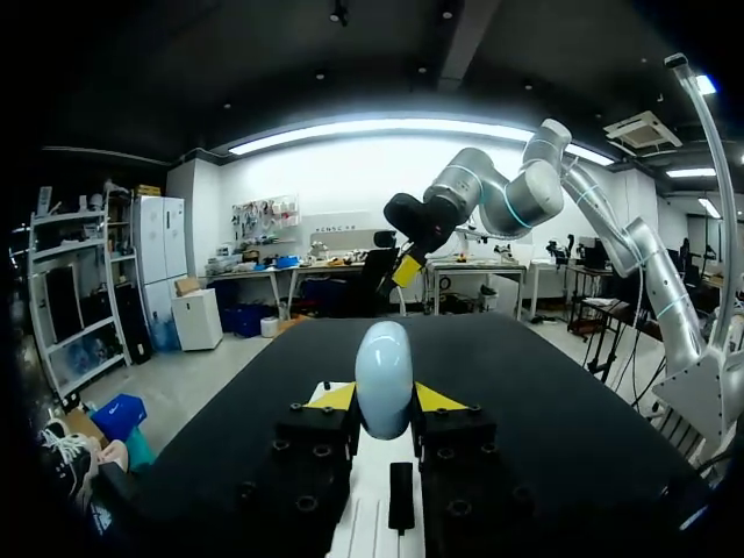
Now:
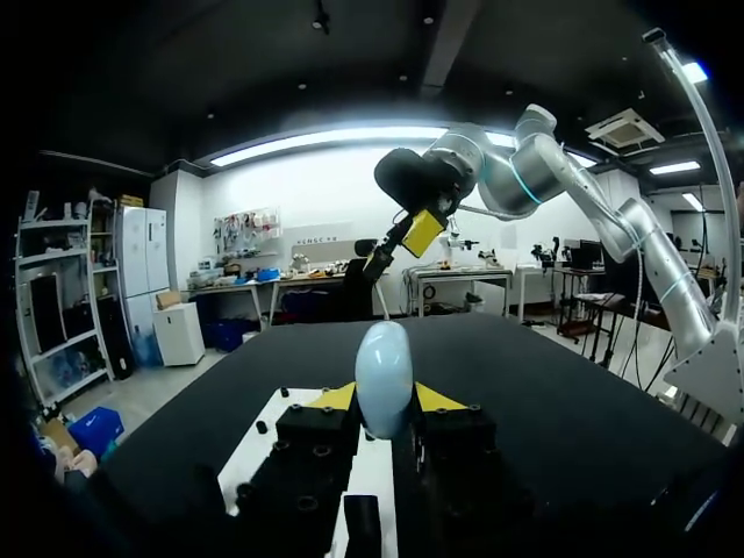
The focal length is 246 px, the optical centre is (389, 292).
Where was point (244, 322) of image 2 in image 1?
[262, 307]
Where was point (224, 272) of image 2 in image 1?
[243, 258]
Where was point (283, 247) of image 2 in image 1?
[301, 234]
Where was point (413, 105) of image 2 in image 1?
[432, 97]
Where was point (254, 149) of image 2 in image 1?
[272, 138]
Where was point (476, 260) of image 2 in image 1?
[491, 254]
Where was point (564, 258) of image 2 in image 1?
[578, 256]
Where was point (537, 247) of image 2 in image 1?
[552, 243]
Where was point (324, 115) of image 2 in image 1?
[344, 106]
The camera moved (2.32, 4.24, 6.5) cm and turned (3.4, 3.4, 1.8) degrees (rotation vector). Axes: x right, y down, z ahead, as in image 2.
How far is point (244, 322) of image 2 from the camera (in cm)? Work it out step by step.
Same point in image 1: (262, 307)
Lens distortion: too large to triangulate
Depth ≈ 253.7 cm
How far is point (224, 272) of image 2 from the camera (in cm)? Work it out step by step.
Same point in image 1: (243, 258)
Lens distortion: too large to triangulate
Depth ≈ 287.5 cm
